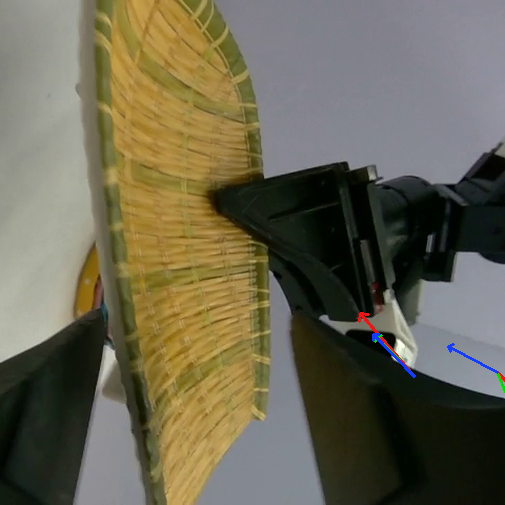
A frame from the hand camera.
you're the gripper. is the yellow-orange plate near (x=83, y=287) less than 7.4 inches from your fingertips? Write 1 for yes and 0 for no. 0
